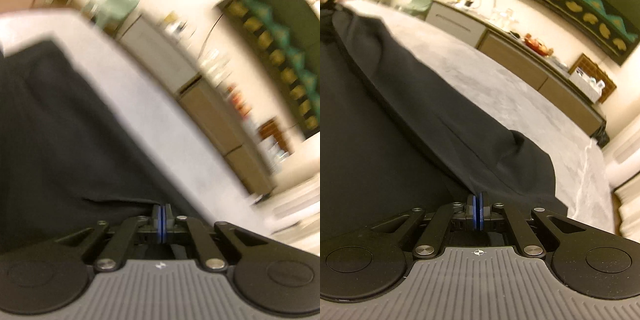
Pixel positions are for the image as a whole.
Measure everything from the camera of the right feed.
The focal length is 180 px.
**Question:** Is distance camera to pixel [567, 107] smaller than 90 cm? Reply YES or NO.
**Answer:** NO

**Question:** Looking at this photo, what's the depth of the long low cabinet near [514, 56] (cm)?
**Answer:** roughly 122 cm

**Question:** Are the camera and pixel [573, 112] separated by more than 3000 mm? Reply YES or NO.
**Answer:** NO

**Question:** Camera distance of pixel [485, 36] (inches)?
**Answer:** roughly 48 in

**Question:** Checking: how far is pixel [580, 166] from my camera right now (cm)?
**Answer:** roughly 36 cm

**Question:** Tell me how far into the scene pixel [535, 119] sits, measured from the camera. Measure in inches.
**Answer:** roughly 15 in

